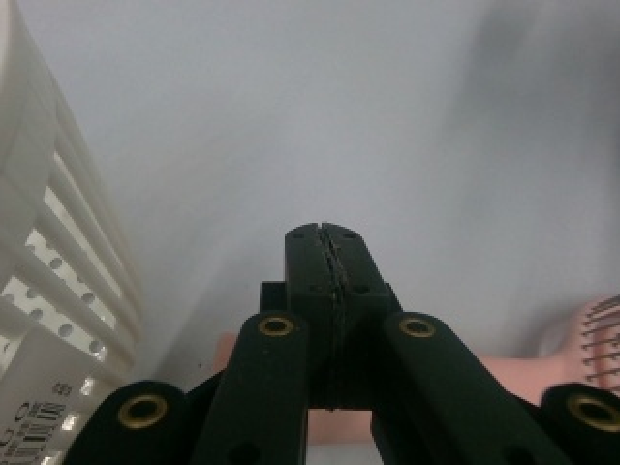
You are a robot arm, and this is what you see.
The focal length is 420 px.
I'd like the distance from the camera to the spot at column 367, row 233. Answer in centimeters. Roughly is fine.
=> About 17 centimeters.
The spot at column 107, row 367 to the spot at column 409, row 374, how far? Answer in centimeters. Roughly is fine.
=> 8 centimeters or so.
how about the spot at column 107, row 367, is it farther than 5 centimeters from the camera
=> Yep.
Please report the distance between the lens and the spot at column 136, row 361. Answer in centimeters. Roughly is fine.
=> About 14 centimeters.
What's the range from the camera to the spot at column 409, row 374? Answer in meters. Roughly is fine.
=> Around 0.06 meters.
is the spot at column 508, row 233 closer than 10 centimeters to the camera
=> Nope.
